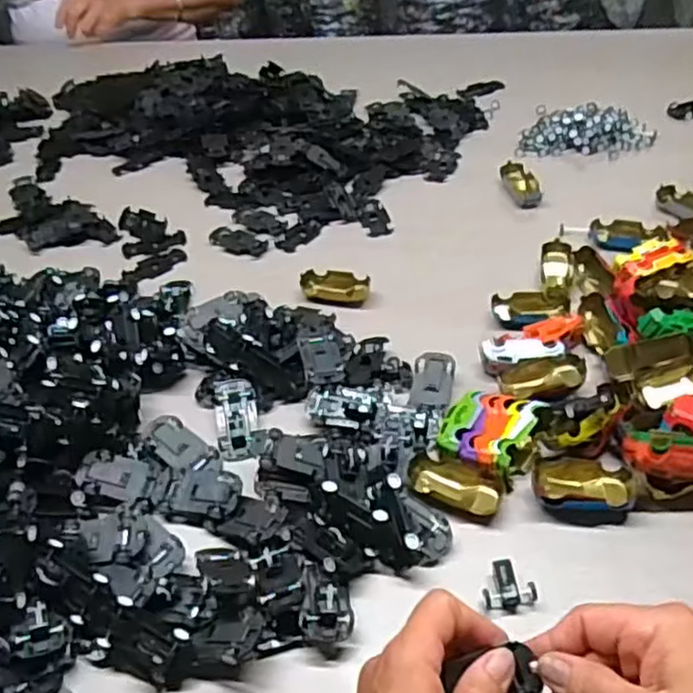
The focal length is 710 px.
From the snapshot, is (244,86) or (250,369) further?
(244,86)

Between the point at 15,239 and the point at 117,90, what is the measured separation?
0.30m

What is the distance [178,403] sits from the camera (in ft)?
1.86

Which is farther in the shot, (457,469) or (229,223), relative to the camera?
(229,223)

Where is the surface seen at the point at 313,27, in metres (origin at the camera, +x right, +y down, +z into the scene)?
(-0.105, -1.000, 2.221)

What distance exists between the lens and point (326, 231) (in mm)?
723

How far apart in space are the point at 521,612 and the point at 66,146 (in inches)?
30.39

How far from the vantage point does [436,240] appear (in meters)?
0.70

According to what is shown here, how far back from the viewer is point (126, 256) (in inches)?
28.22

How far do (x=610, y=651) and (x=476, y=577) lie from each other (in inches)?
4.18

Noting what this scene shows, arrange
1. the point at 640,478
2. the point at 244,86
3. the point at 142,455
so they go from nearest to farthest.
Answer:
the point at 640,478 → the point at 142,455 → the point at 244,86

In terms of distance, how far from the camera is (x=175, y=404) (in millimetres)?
564

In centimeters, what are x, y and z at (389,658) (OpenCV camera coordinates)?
(2.0, 14.3, 32.5)

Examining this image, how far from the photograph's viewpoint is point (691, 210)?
0.68 metres

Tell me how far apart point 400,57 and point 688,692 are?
93.3cm

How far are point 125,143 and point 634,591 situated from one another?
0.75 metres

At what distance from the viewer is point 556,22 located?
2.10m

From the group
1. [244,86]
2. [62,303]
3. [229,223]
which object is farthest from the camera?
[244,86]

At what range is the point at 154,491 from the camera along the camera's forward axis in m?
0.49

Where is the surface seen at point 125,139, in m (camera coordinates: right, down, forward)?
(-0.275, -0.258, 0.881)

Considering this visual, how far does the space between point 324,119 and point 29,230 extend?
0.36 meters

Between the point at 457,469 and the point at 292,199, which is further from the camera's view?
the point at 292,199

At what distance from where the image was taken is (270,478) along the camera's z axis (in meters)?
0.48
